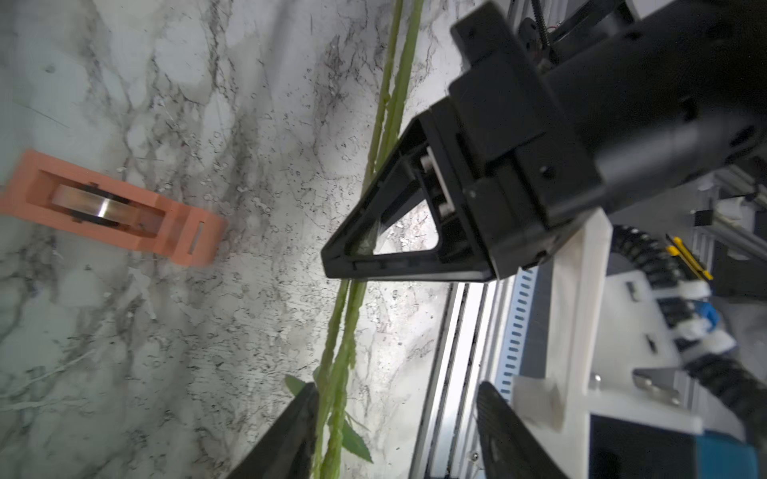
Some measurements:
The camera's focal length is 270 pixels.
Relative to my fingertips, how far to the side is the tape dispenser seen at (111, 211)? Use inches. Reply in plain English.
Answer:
The side-to-side move that centers the gripper on the tape dispenser seen at (111, 211) is 7.7 in to the left.
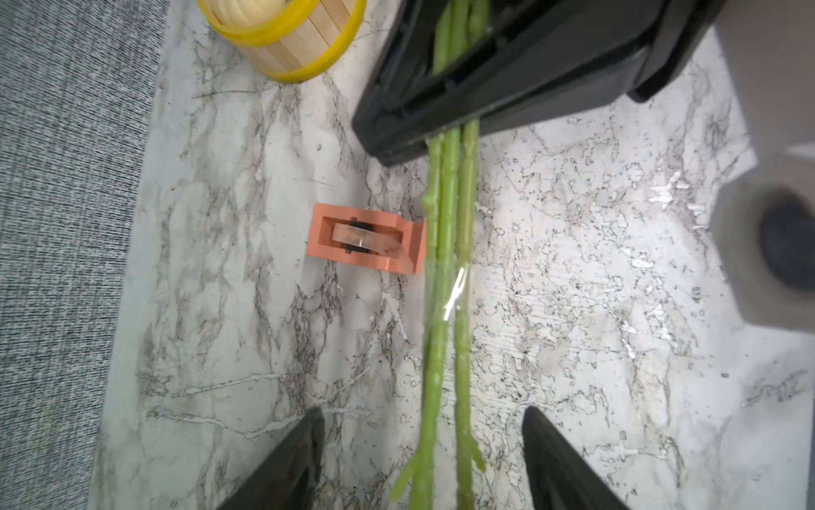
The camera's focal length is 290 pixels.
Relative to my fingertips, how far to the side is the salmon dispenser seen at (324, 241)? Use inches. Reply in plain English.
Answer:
The side-to-side move that centers the gripper on the salmon dispenser seen at (324, 241) is 3.0 in to the left.
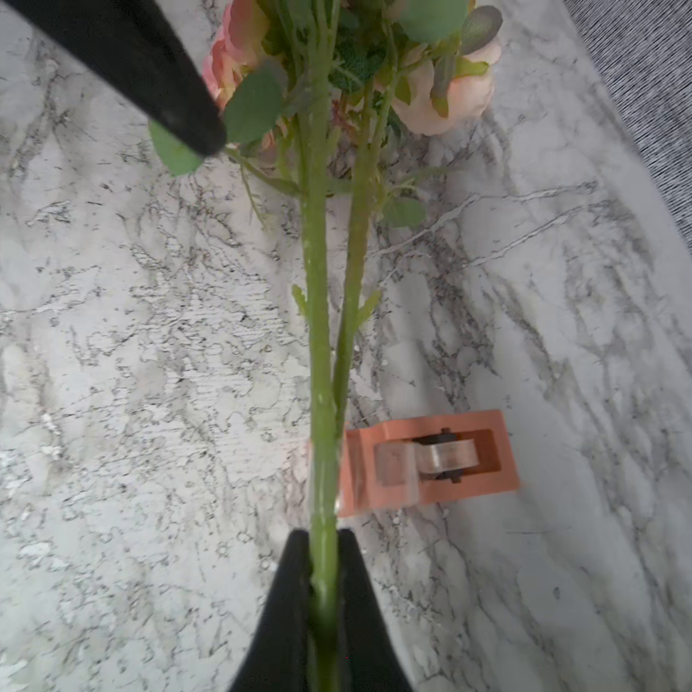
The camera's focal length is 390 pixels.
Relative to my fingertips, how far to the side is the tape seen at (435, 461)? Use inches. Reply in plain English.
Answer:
The side-to-side move that centers the gripper on the tape seen at (435, 461) is 2.4 in to the right.
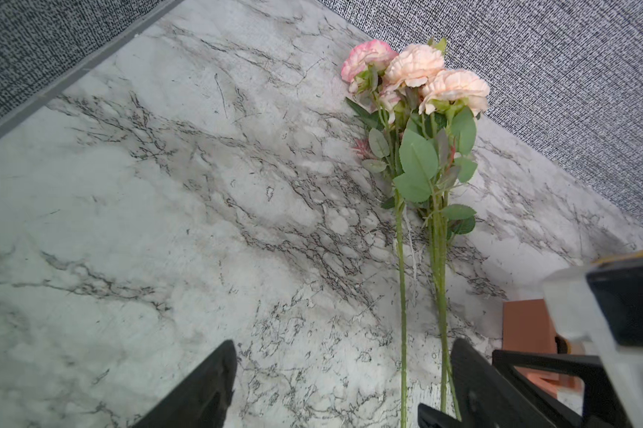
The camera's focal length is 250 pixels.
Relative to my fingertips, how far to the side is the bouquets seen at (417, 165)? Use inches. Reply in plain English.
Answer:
The side-to-side move that centers the gripper on the bouquets seen at (417, 165) is 3.1 in to the right.
